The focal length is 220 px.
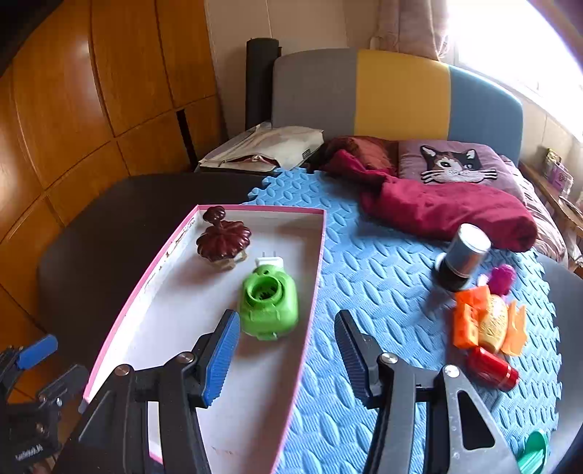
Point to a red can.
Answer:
(492, 368)

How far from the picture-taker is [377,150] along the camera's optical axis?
54.1 centimetres

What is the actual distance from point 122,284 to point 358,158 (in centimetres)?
54.3

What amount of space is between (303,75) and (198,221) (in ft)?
2.717

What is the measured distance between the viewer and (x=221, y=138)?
4.133 feet

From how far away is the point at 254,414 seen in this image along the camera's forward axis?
0.143 m

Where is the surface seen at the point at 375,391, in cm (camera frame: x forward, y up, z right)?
(6.3, -4.8, 3.1)

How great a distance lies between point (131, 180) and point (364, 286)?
0.806m

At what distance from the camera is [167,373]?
0.205 feet

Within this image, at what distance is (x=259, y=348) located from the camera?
184 millimetres

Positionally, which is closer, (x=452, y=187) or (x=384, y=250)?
(x=384, y=250)

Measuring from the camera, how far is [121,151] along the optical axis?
2.284 feet

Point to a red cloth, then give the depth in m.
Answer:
[437, 212], 0.254 m

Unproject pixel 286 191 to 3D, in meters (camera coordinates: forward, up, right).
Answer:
(0.366, 0.105, 0.000)

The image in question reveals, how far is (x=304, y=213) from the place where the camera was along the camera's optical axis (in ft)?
0.901

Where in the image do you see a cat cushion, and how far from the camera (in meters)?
[455, 162], 0.489 meters

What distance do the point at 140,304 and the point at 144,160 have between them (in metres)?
0.941

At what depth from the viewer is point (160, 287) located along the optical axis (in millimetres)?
239

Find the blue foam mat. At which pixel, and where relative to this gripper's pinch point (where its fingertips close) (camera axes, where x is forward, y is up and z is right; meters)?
(382,263), offset (0.113, 0.027, 0.110)

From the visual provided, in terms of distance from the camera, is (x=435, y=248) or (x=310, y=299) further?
(x=435, y=248)

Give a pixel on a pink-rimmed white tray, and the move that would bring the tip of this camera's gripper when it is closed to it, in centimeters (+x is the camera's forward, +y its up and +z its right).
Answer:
(175,314), offset (8.4, -2.7, -12.1)

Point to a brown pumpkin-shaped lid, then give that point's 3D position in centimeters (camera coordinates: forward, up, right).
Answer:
[222, 239], at (23.4, 1.6, -6.9)

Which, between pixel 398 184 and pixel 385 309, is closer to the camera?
pixel 385 309
